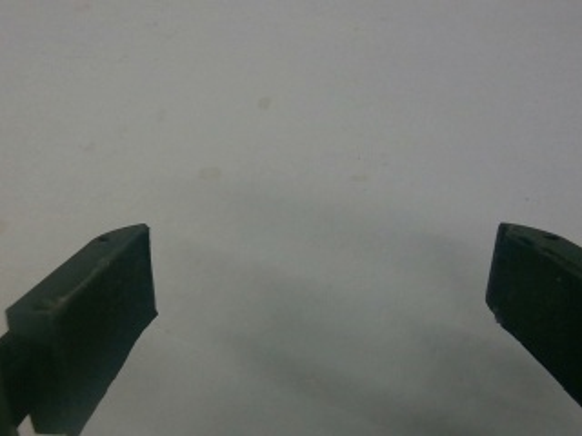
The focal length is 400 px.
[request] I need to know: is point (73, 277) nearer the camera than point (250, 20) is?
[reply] Yep
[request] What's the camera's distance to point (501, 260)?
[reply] As far as I can tell, point (501, 260) is 9.3 centimeters from the camera.
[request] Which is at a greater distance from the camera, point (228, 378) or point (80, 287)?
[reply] Of point (228, 378) and point (80, 287), the one with the larger depth is point (228, 378).
